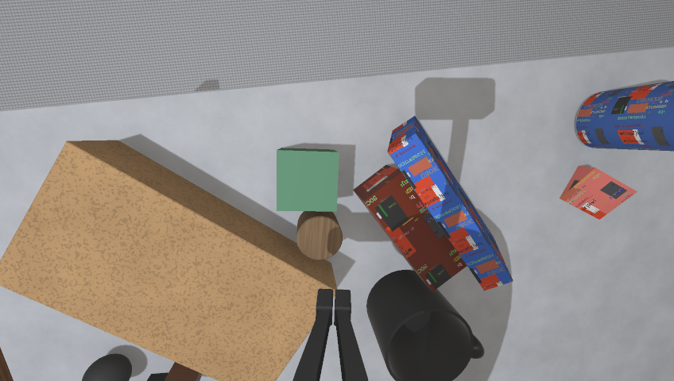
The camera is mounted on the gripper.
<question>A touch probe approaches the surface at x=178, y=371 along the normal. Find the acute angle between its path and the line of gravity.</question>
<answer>90°</answer>
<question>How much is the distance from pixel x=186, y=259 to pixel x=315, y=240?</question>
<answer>11.7 centimeters</answer>
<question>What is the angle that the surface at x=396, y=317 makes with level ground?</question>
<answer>90°</answer>
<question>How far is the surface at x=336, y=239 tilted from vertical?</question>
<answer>90°</answer>
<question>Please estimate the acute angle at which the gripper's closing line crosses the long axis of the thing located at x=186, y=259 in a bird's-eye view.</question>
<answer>32°</answer>
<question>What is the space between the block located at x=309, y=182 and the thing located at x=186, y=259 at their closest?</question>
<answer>3.5 centimeters</answer>
